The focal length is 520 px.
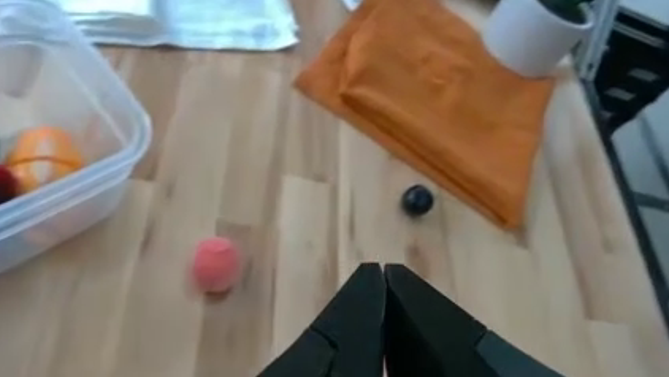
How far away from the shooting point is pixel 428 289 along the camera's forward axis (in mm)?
91

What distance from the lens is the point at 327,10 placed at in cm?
51.6

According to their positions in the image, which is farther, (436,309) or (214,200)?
(214,200)

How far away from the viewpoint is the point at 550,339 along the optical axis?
392mm

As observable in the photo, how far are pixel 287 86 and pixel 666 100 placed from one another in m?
2.970

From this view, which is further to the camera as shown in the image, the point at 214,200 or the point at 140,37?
the point at 140,37

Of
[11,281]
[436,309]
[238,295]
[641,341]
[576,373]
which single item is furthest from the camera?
[641,341]

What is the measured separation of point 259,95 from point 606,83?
59.8 centimetres

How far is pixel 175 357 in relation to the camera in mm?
287

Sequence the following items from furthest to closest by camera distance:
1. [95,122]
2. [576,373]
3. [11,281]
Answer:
[576,373] > [95,122] > [11,281]

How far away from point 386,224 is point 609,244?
24.0 cm

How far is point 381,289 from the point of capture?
0.090 metres

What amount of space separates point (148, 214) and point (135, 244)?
0.022 m

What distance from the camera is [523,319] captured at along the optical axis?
0.394 meters

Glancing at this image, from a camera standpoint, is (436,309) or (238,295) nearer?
(436,309)

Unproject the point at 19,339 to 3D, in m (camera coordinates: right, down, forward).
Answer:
(-0.162, 0.078, 0.264)

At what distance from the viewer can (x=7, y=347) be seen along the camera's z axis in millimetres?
260

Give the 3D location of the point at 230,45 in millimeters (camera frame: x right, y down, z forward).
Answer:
(-87, -120, 436)

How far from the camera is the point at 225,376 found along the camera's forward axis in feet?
0.952

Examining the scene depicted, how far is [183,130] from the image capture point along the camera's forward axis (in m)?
0.372

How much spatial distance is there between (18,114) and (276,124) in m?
0.175

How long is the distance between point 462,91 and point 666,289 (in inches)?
10.60

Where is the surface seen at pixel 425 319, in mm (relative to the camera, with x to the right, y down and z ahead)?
(14, 20, 78)
